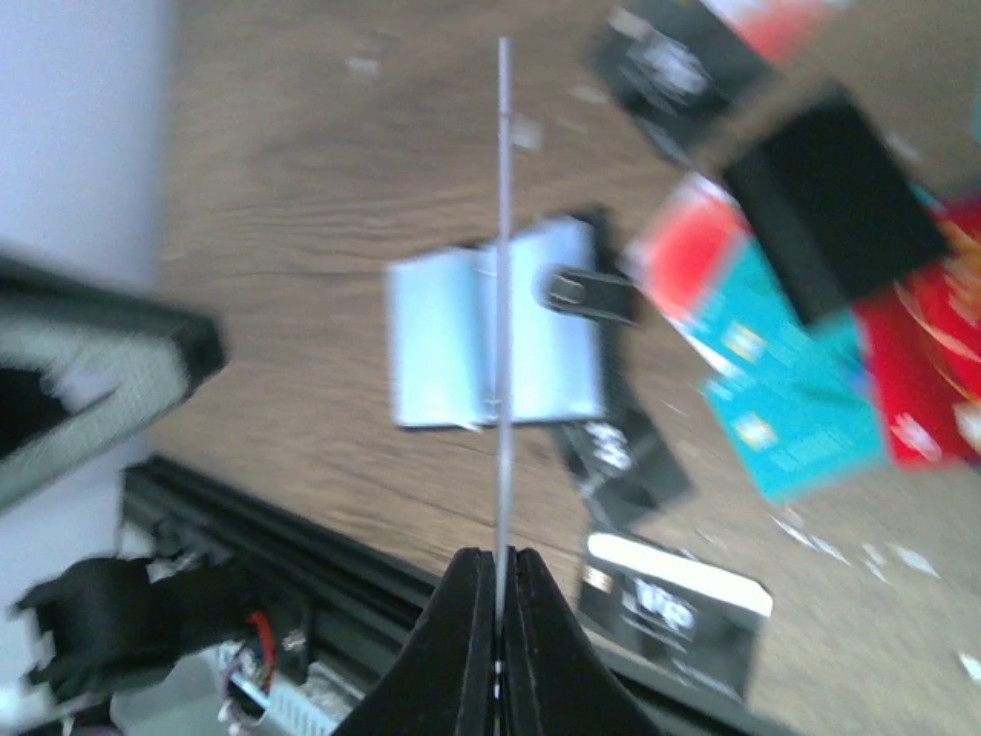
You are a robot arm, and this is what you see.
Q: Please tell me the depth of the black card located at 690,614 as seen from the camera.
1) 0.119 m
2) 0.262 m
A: 2)
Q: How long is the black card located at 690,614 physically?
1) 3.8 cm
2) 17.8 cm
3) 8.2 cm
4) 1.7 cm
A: 3)
